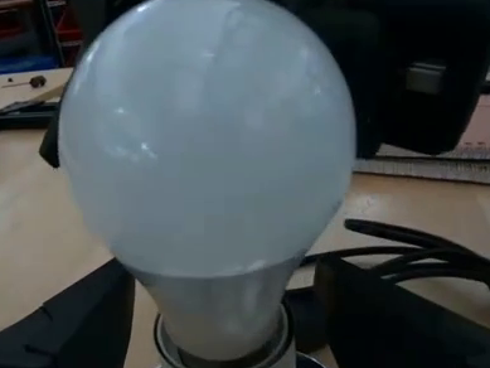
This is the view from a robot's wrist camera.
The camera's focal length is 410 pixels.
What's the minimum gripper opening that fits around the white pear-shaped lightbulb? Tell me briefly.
The true width of the white pear-shaped lightbulb is 5.2 cm.
